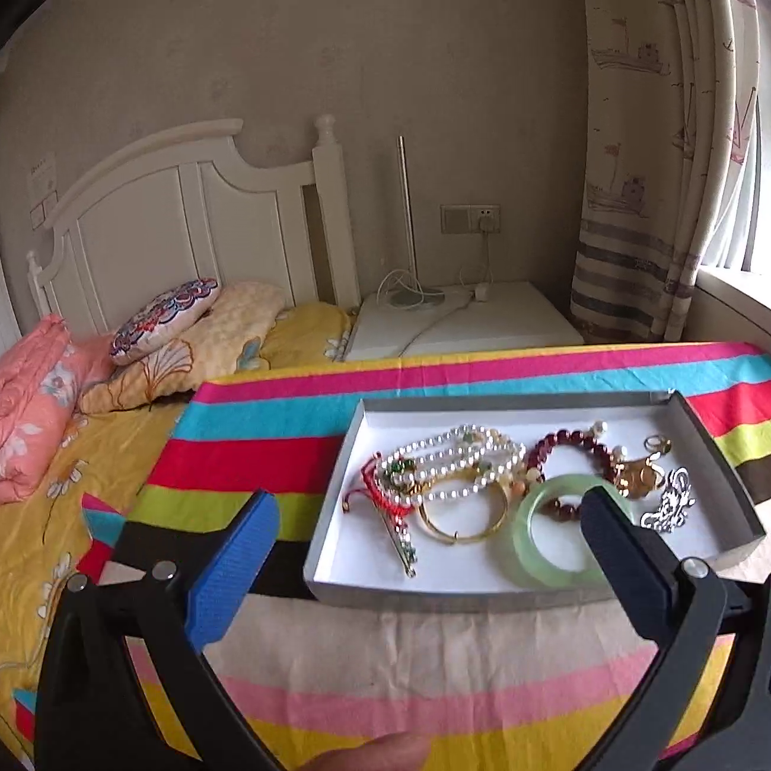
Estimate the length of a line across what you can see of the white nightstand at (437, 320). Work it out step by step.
Real size ≈ 52.0 cm
Edges: (355, 327), (559, 312)
Size in pixels = √((559 - 355)² + (327 - 312)²) = 205 px
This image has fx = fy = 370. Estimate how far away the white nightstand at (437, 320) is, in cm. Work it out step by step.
Distance from the camera = focal length × real size / size in pixels = 370 × 52.0 / 205 = 93.9 cm
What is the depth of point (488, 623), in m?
0.17
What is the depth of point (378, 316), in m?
0.93
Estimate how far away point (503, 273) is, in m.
1.09
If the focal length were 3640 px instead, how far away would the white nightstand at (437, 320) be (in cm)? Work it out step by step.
Distance from the camera = focal length × real size / size in pixels = 3640 × 52.0 / 205 = 923.3 cm
